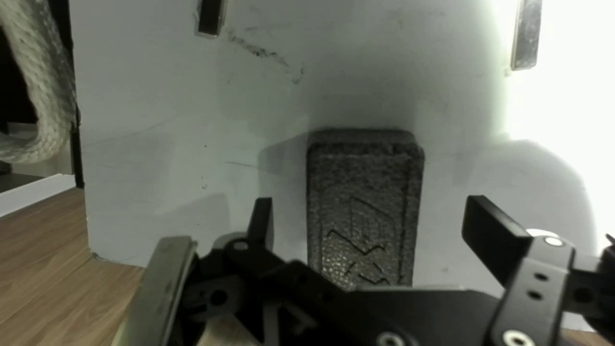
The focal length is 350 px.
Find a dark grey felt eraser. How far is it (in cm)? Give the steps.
Pixel: (366, 162)
Edges: (307, 208), (418, 210)
Size in the image = sqrt((418 - 307)**2 + (210 - 208)**2) = 111 px
Real size ~ 4.8 cm
Distance = focal length * real size / size in the image = 350 * 4.8 / 111 = 15.1 cm
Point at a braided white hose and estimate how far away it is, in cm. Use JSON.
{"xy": [26, 19], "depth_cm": 17.8}
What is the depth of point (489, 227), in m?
0.140
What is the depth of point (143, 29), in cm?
16.7
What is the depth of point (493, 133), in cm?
16.6
